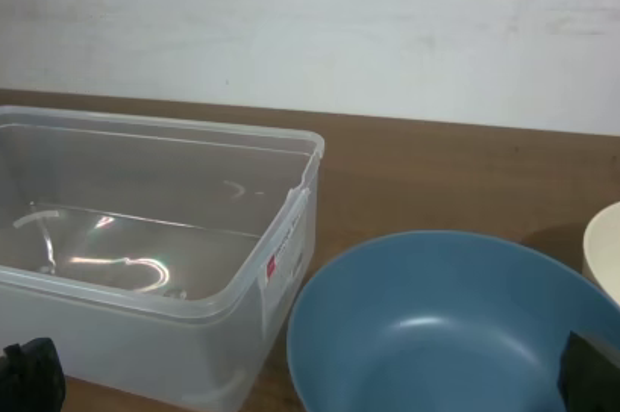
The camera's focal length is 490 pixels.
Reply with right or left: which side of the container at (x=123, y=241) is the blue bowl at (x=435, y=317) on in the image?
Right.
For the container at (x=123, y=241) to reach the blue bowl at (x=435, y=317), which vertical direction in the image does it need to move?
Down.
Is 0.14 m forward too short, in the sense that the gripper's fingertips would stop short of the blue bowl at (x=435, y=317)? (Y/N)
Y.
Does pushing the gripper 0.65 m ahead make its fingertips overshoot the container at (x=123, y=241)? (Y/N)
Y.
